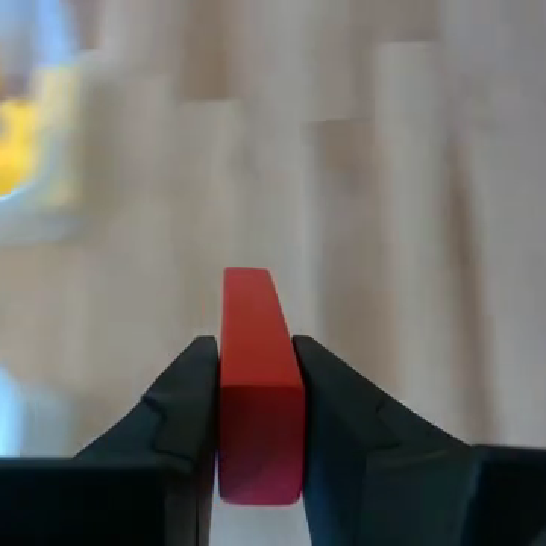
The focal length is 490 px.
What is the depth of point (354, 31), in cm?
30.7
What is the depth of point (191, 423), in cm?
6.7
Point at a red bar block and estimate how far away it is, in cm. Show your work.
Location: (258, 379)
Endpoints: (219, 385), (304, 385)
Apparent size = 304 - 219 = 85 px
Physical size ≈ 1.4 cm
Distance from the camera = focal length * physical size / apparent size = 490 * 1.4 / 85 = 8.1 cm
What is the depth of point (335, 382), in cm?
8.2
